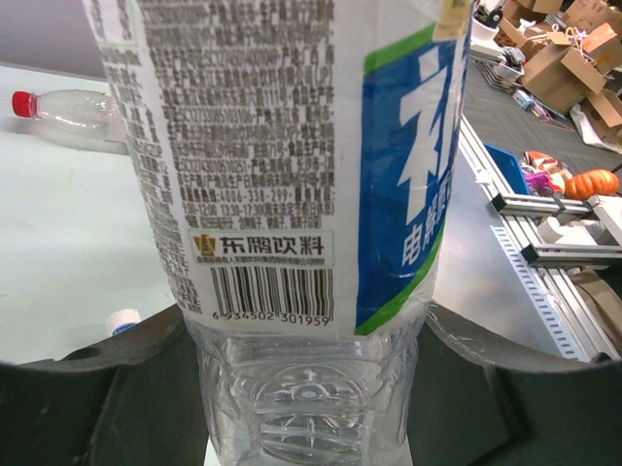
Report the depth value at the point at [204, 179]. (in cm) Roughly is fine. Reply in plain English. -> The estimated depth of the point at [204, 179] from the camera is 6cm.
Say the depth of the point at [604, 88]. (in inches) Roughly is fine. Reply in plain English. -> The estimated depth of the point at [604, 88] from the camera is 131in.
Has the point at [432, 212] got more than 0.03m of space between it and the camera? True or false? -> true
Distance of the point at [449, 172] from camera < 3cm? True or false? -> false
